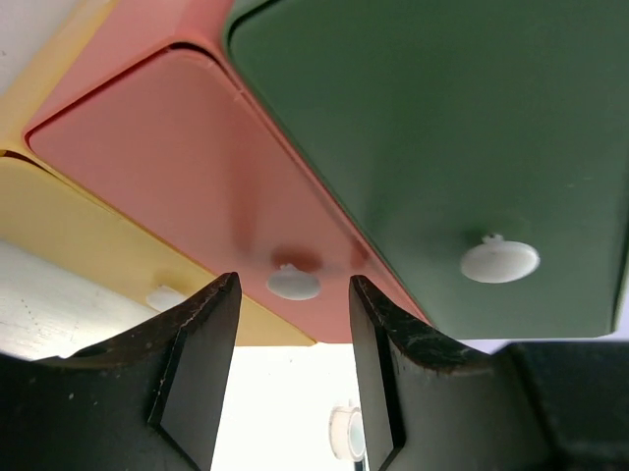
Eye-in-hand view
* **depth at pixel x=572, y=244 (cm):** 11.0
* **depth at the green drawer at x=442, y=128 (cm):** 8.3
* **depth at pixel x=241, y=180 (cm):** 10.8
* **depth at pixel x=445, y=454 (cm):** 5.6
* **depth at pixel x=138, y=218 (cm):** 13.3
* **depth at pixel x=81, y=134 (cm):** 9.8
